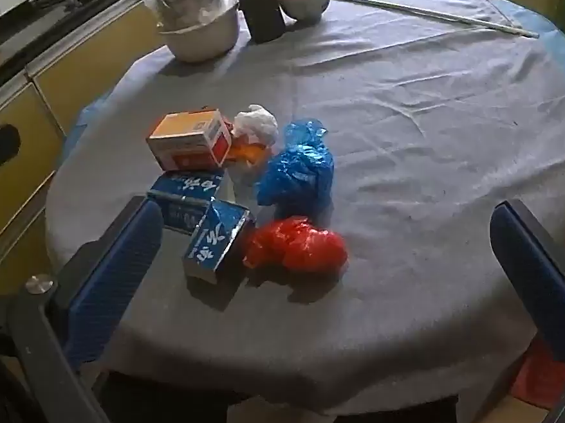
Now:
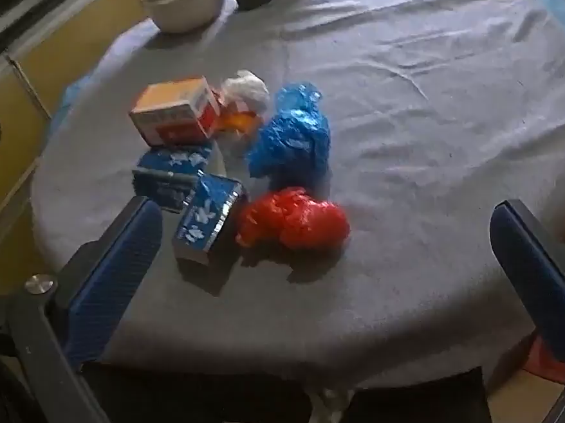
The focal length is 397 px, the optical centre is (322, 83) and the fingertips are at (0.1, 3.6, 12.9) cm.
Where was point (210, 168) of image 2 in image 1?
[220, 194]
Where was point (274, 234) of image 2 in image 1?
[277, 258]
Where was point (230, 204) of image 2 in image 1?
[238, 228]
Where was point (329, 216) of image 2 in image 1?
[329, 244]
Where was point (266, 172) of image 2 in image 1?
[272, 201]
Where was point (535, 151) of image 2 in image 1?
[524, 190]
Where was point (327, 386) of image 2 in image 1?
[318, 402]
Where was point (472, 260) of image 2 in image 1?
[458, 289]
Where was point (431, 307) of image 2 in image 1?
[419, 331]
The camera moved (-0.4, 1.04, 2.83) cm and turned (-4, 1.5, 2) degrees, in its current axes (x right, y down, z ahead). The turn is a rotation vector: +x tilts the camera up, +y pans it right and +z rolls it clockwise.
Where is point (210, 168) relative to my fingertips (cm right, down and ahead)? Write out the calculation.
Match in image 1: (220, 194)
Lens distortion: small
With the camera's turn undone = (220, 194) rotated by (4, -1.5, -2) degrees = (214, 169)
Shift in x = 214 − 210 = 4 px, too small to triangulate
Depth by eye ≈ 36.9 cm
Right of the camera ≈ -11.0 cm
Down from the camera ≈ 8.2 cm
From the fingertips = (right, down, depth) − fingertips = (-11.0, 8.2, 36.9) − (0.1, 3.6, 12.9) = (-11.1, 4.6, 24.0) cm
Would closing now pinch that exact spot? no
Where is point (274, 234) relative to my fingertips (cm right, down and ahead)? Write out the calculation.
Match in image 1: (277, 258)
Lens distortion: too large to triangulate
Depth by eye ≈ 28.9 cm
Right of the camera ≈ -3.7 cm
Down from the camera ≈ 11.7 cm
From the fingertips = (right, down, depth) − fingertips = (-3.7, 11.7, 28.9) − (0.1, 3.6, 12.9) = (-3.8, 8.1, 16.0) cm
Would closing now pinch that exact spot? no
